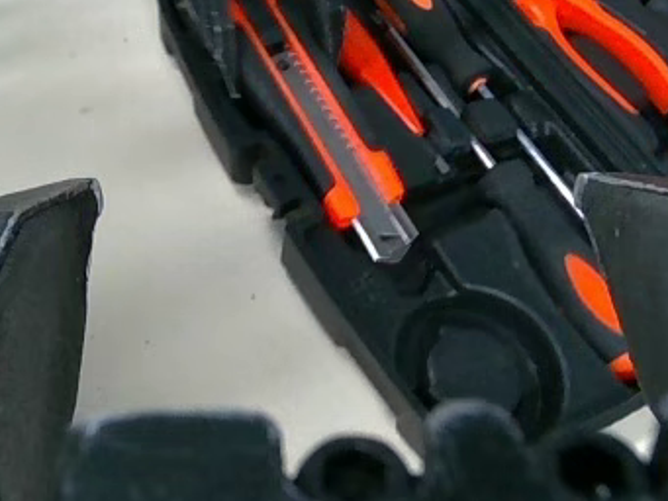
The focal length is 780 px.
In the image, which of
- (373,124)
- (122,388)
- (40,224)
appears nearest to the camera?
(40,224)

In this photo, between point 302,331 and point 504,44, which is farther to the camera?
point 504,44

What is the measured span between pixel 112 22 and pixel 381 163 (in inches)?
5.46

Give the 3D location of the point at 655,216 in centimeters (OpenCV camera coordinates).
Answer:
(3.6, -0.4, 8.8)

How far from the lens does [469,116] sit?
0.310 meters

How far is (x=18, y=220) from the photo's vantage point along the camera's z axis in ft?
0.248

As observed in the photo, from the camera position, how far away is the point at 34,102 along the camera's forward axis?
0.293 m

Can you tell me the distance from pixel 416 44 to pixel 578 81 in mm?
70

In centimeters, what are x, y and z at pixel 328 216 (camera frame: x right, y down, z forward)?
(-0.2, -1.3, 27.5)

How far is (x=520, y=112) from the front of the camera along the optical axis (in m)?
0.315

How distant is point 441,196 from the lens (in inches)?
11.59

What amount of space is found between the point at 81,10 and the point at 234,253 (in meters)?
0.135

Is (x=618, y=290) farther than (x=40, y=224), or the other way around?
(x=618, y=290)

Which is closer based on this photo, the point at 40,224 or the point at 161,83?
the point at 40,224

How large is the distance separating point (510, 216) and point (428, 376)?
7.3 cm

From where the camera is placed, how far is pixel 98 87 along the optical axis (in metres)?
0.305

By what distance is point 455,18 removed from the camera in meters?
0.342

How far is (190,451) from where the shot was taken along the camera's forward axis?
0.060m

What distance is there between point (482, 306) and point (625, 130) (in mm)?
110

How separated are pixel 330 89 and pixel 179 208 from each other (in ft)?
0.238

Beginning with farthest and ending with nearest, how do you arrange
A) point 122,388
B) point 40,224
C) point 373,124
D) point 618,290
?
point 373,124 → point 122,388 → point 618,290 → point 40,224

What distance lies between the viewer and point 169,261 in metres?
0.273

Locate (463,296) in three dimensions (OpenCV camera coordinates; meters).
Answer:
(0.044, 0.015, 0.271)
